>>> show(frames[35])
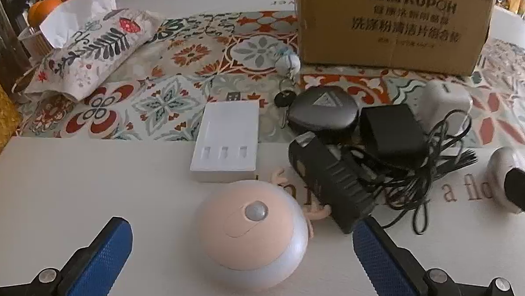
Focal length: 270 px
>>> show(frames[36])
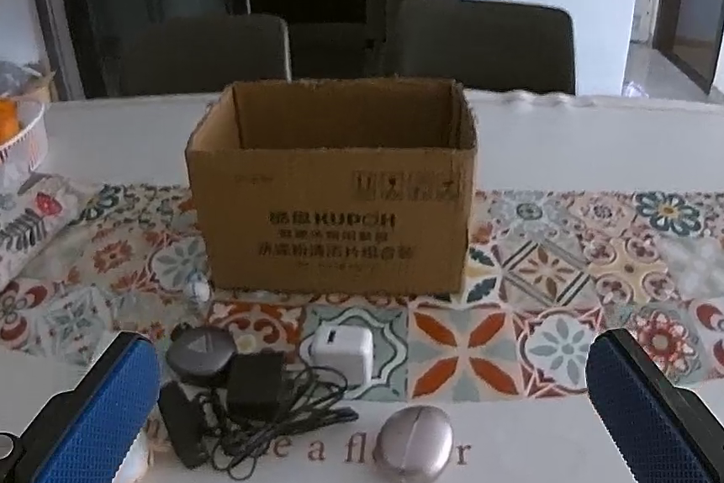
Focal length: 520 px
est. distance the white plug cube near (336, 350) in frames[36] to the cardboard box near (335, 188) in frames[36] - 12cm.
